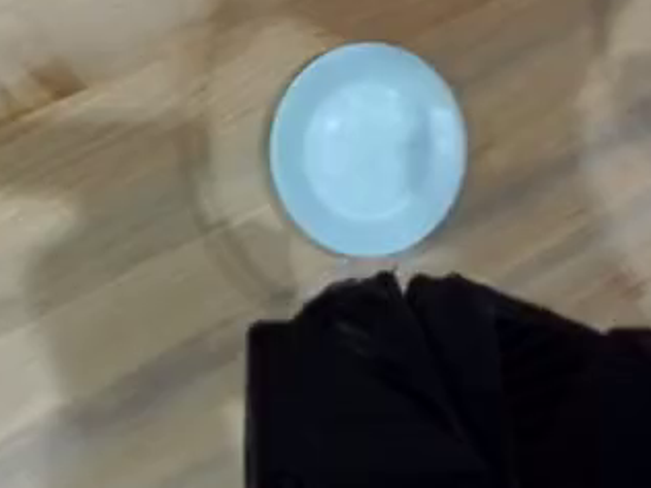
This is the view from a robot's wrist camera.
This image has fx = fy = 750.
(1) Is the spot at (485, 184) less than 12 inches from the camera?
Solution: no
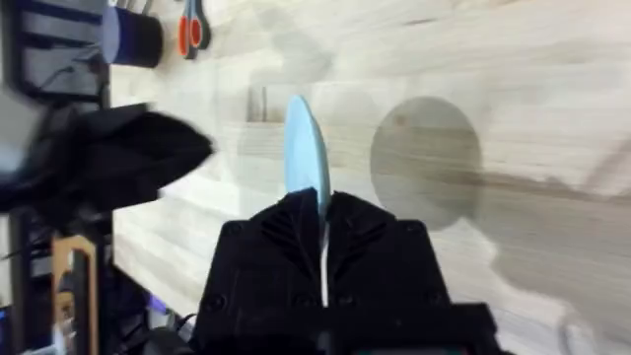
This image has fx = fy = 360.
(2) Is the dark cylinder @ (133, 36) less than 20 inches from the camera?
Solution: no
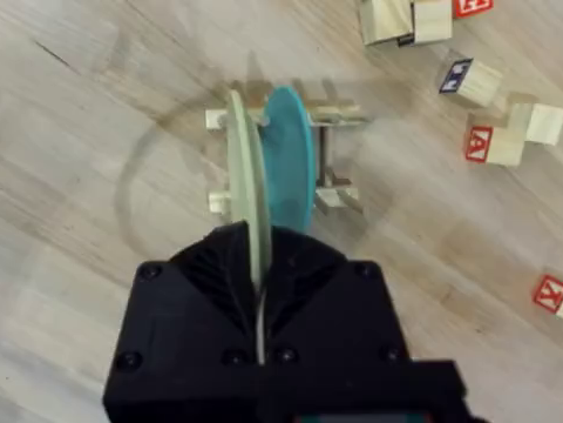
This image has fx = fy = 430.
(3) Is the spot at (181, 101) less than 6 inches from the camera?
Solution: no
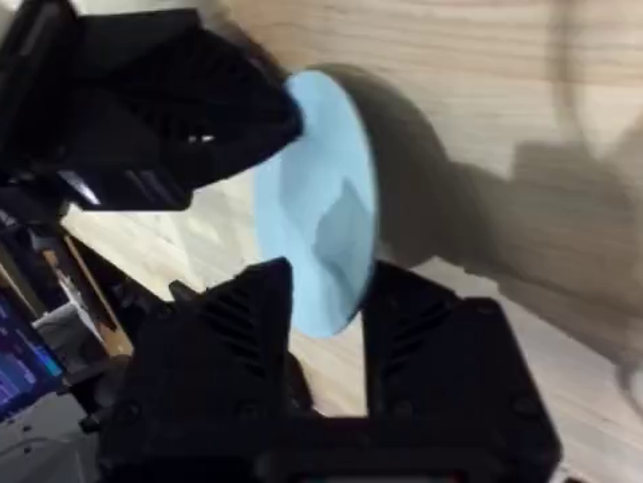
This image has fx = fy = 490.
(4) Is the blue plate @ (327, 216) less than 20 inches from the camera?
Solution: yes
